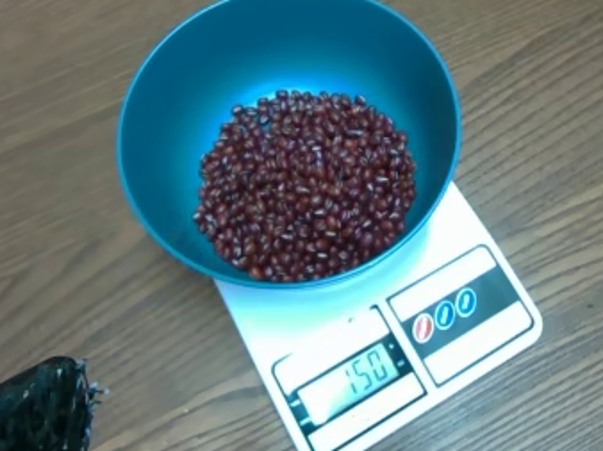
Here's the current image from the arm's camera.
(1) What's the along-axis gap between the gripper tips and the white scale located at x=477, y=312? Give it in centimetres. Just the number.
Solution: 19.3
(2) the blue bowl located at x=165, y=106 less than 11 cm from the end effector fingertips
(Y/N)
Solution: N.
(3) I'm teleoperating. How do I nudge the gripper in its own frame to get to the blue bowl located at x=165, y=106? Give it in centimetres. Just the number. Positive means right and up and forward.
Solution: [-11.0, -2.5, 22.6]
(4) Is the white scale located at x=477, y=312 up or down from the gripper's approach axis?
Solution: down
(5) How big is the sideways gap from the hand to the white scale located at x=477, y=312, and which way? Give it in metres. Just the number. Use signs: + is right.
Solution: 0.060
